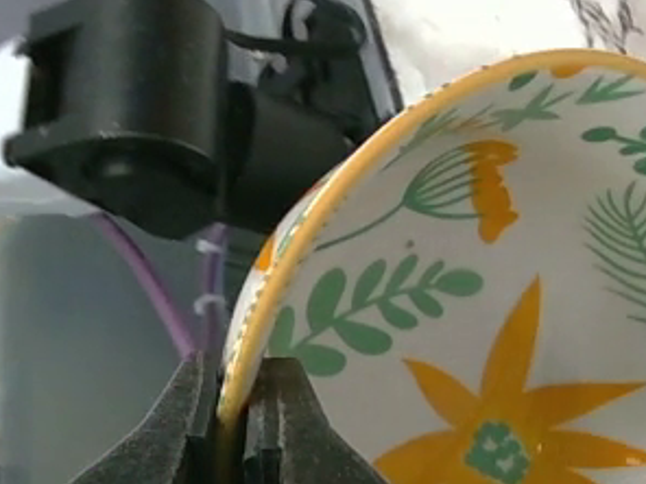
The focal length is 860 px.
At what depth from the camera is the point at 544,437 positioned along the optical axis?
0.638ft

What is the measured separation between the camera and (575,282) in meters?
0.190

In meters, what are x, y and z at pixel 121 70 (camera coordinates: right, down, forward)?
(-0.072, -0.061, 0.306)

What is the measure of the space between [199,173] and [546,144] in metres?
0.179

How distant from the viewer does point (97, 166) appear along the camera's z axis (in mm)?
314

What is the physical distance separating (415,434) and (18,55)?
0.235m

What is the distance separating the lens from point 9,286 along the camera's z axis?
0.776 metres

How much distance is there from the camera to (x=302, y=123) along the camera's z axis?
368 mm

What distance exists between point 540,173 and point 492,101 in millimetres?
32

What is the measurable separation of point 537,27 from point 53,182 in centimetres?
19.4

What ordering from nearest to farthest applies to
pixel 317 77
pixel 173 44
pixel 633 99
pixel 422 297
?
pixel 633 99 < pixel 422 297 < pixel 173 44 < pixel 317 77

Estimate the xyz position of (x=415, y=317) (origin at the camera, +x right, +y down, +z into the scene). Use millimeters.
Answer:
(19, 16, 180)

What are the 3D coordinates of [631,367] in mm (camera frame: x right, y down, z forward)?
(69, 28, 195)

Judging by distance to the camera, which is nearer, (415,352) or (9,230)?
(415,352)

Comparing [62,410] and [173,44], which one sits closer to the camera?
[173,44]

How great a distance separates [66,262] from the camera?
672 mm

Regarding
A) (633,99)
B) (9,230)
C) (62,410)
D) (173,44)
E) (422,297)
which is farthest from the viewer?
(9,230)

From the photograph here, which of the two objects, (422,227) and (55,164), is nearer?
(422,227)

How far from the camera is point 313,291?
0.162m

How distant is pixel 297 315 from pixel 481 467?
60 mm

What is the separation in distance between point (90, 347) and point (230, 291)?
185mm

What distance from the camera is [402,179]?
163mm

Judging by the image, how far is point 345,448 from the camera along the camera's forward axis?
0.099 meters
